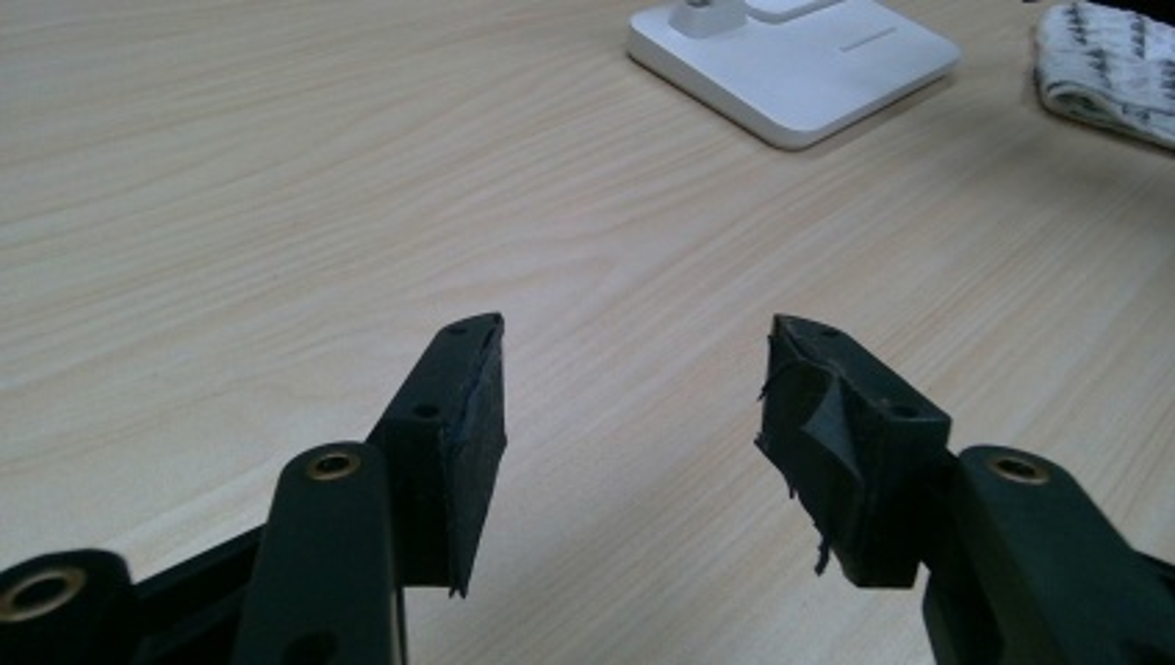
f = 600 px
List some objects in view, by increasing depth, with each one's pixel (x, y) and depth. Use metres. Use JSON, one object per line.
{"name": "white lamp base", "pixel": [791, 81], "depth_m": 0.296}
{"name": "black and white cloth", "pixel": [1112, 67], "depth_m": 0.351}

